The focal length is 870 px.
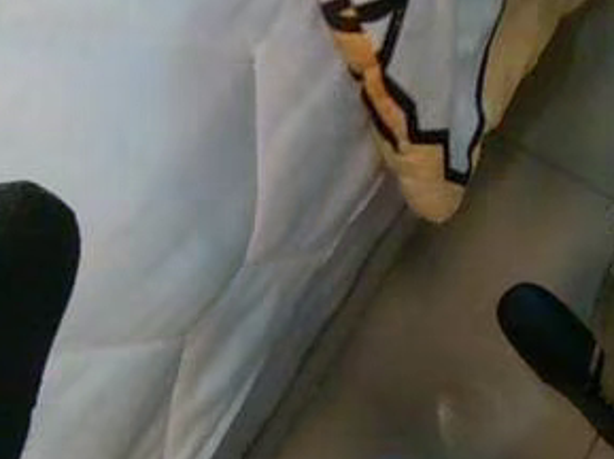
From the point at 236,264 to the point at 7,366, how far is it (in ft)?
0.79

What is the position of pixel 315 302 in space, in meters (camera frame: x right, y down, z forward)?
(0.004, 0.035, 0.422)

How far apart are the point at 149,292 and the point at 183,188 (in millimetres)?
38

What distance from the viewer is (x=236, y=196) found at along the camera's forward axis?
31.4 cm

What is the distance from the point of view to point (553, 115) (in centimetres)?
91.1

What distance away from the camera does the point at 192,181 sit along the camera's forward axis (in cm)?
30.2

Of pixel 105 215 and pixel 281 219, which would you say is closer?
pixel 105 215

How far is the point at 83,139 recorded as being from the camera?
11.34 inches

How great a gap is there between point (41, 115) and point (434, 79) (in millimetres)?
155

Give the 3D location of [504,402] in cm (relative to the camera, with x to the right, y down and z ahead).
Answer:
(18.5, 16.1, 83.2)

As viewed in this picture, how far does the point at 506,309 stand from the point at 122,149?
62.1 centimetres

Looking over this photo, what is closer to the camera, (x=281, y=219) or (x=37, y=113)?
(x=37, y=113)

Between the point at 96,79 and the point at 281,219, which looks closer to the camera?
the point at 96,79

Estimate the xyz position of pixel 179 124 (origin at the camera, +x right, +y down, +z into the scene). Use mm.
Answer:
(-44, -37, 299)

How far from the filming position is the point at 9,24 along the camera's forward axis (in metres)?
0.29

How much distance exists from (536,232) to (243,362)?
59.5 centimetres

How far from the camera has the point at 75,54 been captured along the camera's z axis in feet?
0.96

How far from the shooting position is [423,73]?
1.123ft

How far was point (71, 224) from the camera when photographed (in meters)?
0.10

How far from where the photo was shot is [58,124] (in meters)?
0.29

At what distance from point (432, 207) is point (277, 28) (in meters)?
0.11
